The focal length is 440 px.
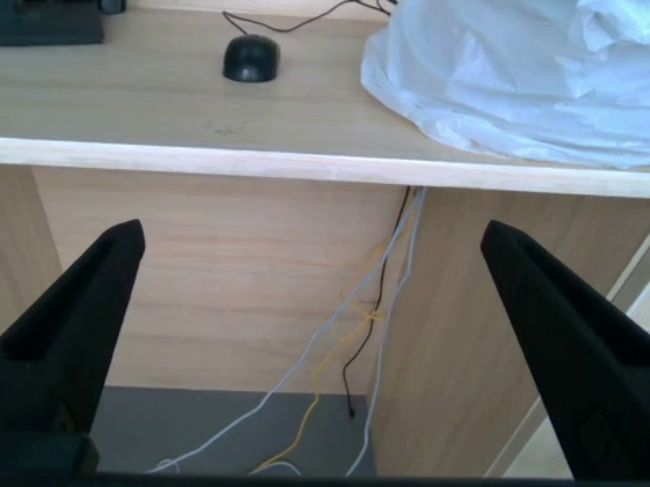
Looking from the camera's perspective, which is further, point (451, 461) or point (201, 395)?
point (201, 395)

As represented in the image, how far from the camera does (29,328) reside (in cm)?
8.2

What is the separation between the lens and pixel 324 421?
1.15 m

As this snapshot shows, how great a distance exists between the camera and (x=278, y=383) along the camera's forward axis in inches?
47.62

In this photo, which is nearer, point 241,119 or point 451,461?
point 241,119

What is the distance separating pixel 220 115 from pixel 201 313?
0.78 metres

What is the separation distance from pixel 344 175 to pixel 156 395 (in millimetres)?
1076

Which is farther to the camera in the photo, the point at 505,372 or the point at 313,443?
the point at 313,443

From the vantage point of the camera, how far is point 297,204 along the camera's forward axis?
863 millimetres

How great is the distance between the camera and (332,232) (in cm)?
90.6

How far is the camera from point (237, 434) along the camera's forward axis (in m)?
1.10

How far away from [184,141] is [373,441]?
3.333ft

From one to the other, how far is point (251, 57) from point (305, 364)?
0.88m

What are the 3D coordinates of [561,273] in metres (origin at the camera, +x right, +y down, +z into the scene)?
(0.057, 0.008, 0.113)

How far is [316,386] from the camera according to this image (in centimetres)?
119.6

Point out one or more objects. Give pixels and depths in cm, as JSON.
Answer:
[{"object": "shopping bag", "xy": [543, 68], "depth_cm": 27.4}]

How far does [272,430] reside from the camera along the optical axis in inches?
44.17

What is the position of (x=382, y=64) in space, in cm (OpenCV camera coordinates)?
(4.7, -14.9, 37.7)
